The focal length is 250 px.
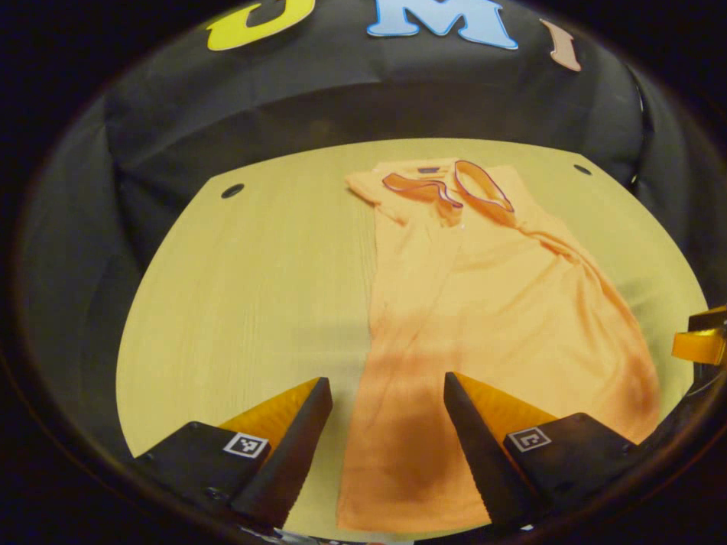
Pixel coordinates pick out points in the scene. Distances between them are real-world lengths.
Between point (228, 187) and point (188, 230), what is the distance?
172 millimetres

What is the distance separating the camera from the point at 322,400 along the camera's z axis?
12.7 centimetres

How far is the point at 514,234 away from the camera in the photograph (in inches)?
10.51

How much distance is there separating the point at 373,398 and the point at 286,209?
35.0cm

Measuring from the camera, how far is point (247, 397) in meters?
0.19

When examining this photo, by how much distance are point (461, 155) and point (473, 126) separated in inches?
6.51

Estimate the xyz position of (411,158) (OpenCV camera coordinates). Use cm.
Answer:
(10.1, -28.6, 47.8)

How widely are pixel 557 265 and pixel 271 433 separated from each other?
31.9 centimetres

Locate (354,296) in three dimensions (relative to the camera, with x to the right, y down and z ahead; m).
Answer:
(-0.010, 0.027, 0.249)

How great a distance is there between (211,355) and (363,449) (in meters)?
0.20

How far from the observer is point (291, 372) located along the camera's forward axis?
0.20 metres

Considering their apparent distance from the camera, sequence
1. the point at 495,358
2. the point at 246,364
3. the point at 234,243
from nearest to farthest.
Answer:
the point at 495,358 → the point at 246,364 → the point at 234,243

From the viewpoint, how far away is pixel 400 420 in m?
0.16

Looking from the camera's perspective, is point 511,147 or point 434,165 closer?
point 434,165

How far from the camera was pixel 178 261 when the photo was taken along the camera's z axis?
0.36 meters

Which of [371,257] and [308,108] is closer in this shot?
[371,257]

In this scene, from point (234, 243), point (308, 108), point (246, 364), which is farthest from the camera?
point (308, 108)

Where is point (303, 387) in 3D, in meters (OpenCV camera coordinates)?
(-0.037, 0.077, 0.129)

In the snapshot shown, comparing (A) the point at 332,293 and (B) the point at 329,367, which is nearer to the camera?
(B) the point at 329,367

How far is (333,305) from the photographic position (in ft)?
0.81

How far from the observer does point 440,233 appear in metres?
0.28

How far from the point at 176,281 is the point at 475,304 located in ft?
1.43

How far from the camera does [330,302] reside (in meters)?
0.25
